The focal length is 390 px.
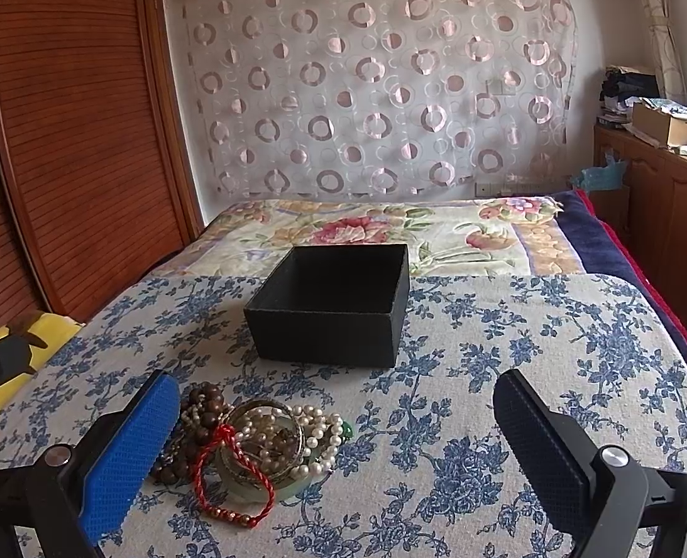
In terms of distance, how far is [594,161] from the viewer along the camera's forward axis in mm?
1836

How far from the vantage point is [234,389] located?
0.32 m

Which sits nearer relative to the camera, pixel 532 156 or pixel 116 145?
pixel 116 145

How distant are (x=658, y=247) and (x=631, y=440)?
1.60 meters

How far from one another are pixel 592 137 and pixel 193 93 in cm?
242.3

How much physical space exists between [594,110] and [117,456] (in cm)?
243.8

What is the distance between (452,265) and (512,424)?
3.152 feet

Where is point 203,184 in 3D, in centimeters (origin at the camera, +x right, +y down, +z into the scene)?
(-91.5, -61.7, 237.3)

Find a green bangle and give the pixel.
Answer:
(275, 446)

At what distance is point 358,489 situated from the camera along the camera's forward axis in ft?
0.73

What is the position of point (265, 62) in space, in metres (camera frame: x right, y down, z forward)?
(-0.445, -1.241, 1.944)

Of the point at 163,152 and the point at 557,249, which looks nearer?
the point at 557,249

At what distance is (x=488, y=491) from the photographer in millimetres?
203

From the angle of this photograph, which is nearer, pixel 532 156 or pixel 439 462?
pixel 439 462

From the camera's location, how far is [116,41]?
96.1 cm

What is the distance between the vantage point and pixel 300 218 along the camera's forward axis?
1489 millimetres

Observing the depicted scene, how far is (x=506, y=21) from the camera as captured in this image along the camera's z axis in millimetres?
1592

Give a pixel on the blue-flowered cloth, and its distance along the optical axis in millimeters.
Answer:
[464,471], 220 millimeters

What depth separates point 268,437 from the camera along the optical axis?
0.814 ft
